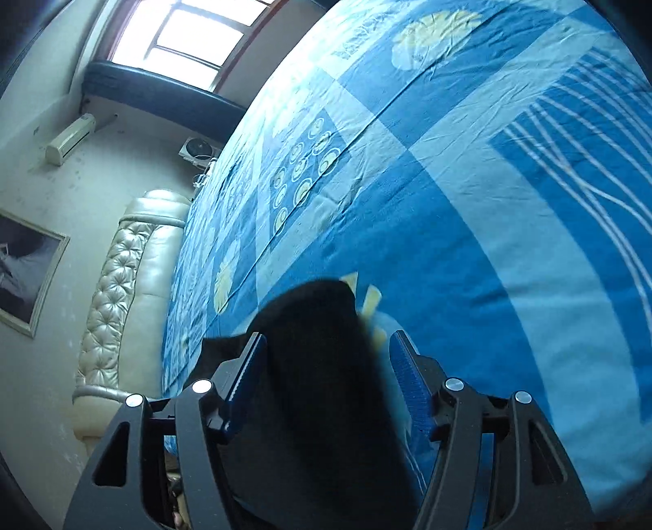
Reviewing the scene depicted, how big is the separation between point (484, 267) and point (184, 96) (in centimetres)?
318.8

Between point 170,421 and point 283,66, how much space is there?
1.283 metres

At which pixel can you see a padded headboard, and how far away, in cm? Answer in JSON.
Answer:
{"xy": [122, 285], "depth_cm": 114.9}

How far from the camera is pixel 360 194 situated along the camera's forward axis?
182mm

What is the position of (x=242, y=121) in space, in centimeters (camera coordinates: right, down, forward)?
(-47.8, -83.1, 112.2)

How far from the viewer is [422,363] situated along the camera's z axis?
0.088 m

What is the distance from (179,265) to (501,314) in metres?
1.533

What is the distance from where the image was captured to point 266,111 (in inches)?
25.82

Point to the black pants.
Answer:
[326, 367]

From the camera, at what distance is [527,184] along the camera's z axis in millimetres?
85

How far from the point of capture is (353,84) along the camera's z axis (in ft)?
0.812

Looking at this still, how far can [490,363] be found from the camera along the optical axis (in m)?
0.085

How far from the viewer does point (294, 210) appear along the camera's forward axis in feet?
0.861

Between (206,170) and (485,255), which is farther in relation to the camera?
(206,170)

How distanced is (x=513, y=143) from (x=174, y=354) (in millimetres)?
1079

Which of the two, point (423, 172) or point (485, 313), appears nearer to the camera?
point (485, 313)

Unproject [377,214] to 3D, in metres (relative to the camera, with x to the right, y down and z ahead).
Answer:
(0.032, -0.039, 0.162)

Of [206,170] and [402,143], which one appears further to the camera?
[206,170]

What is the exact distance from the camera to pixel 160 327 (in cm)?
113.8
